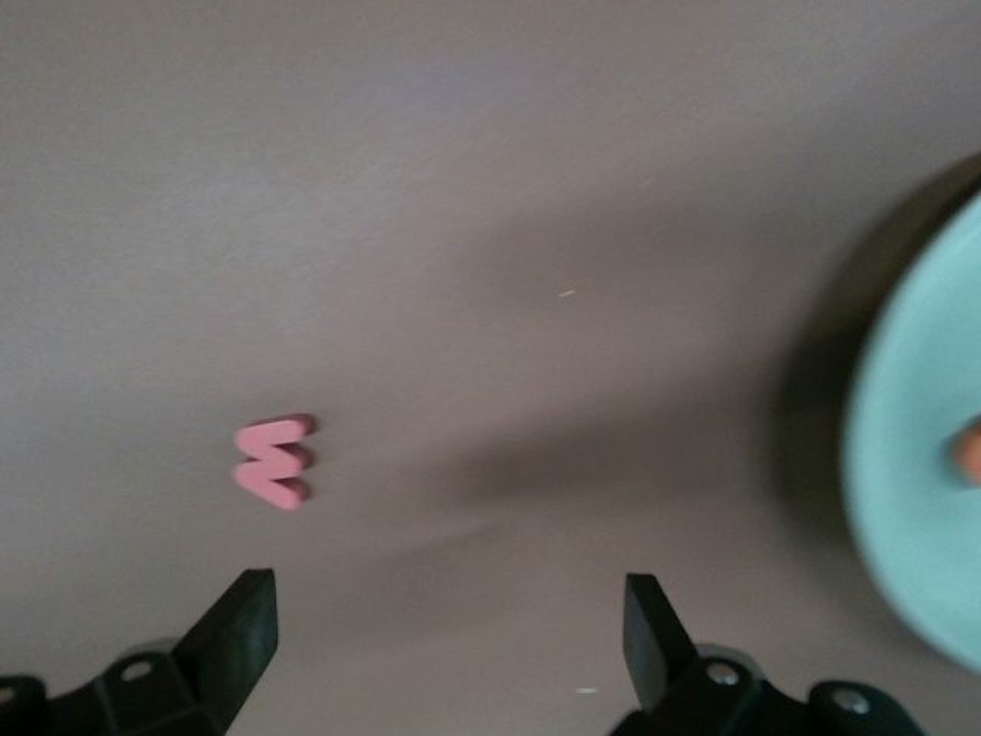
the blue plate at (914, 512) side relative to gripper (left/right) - Right
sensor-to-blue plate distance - 8.0 in
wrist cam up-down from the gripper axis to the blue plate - 0.2 in up
